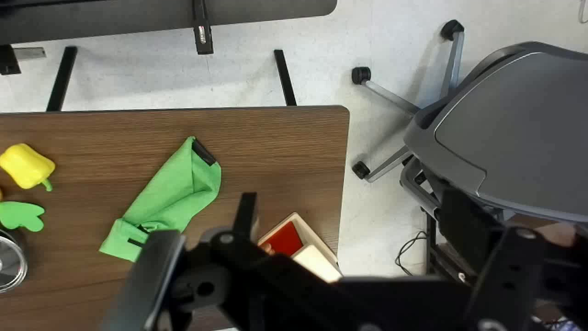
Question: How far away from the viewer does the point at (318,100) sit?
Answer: Close to 48.3 in.

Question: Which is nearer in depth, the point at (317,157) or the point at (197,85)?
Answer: That would be the point at (317,157).

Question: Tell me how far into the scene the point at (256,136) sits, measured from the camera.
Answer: The point at (256,136) sits about 21.0 in away.

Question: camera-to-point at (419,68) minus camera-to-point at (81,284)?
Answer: The gap is 26.9 in.

